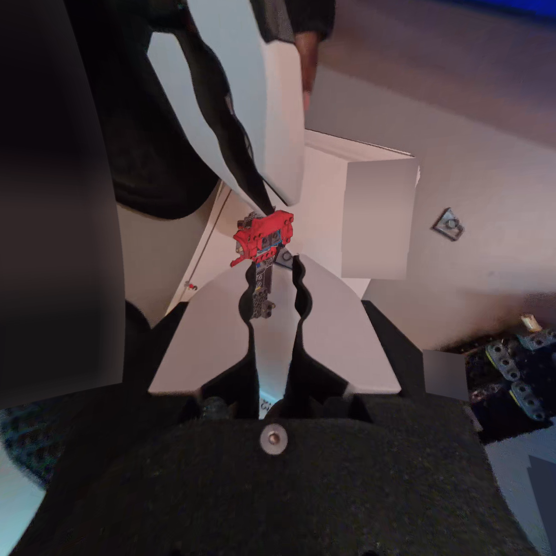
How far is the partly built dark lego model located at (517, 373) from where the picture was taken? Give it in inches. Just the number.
5.1
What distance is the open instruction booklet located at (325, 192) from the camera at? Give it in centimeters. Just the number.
16.5
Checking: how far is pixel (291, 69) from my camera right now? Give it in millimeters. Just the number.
82
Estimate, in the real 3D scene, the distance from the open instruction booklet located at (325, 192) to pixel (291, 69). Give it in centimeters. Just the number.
8.9
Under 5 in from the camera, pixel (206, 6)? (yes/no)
Yes
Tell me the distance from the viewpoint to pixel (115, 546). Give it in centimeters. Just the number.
3.7
